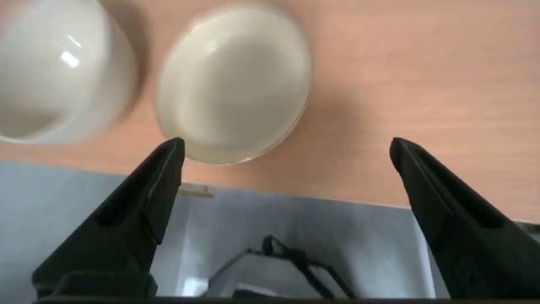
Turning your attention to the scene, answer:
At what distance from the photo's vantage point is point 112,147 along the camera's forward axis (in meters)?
0.30

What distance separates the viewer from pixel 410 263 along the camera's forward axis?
32.56 inches

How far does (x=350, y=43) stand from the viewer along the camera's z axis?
25.0 cm

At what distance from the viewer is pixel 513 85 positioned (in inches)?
7.93

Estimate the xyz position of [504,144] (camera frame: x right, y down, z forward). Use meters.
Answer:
(0.163, -0.005, 0.192)

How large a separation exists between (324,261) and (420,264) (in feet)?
0.93

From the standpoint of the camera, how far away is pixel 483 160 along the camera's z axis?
0.634 feet

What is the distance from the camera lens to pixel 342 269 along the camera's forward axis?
89.2 cm

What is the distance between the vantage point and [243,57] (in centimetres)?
28.1

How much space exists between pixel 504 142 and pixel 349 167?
10.6 centimetres

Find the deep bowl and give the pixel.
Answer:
[58,72]

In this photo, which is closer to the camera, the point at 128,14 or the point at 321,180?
the point at 321,180

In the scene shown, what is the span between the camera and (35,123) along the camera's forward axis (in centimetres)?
28.8

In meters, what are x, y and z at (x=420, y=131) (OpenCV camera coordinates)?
(0.115, -0.016, 0.212)

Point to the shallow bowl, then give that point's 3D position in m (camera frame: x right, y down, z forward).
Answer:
(234, 84), at (-0.035, -0.066, 0.274)

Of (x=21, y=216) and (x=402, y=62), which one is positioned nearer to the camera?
(x=402, y=62)

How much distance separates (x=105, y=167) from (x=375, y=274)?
0.84 m

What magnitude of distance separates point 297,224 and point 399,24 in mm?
801
